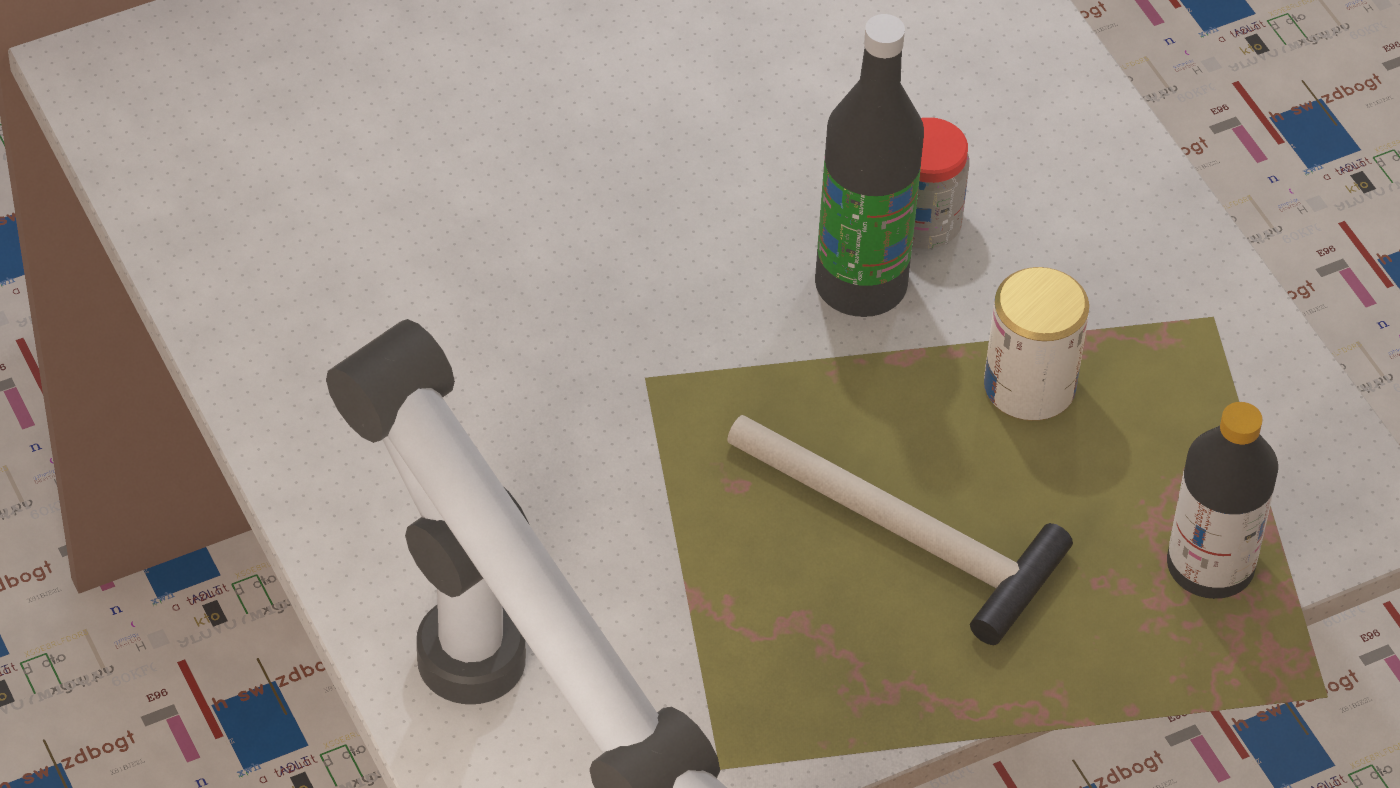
1. camera to pixel (73, 673) longer than camera to the bottle @ (1223, 506)?
Yes.
2. What is the distance between the camera and the can @ (1036, 343)?
Roughly 3.24 m.
3. How far from the camera would you say pixel (1304, 371) is?
Roughly 3.37 m.
4. What depth would a depth sensor at the camera report for pixel (312, 674)?
Roughly 4.11 m.
5. the depth at pixel (1045, 364)?
Roughly 3.27 m.
6. What's the distance from my viewpoint to pixel (954, 156)?
Roughly 3.37 m.
7. How far does the camera sit from the hammer @ (918, 528)?
Roughly 3.23 m.
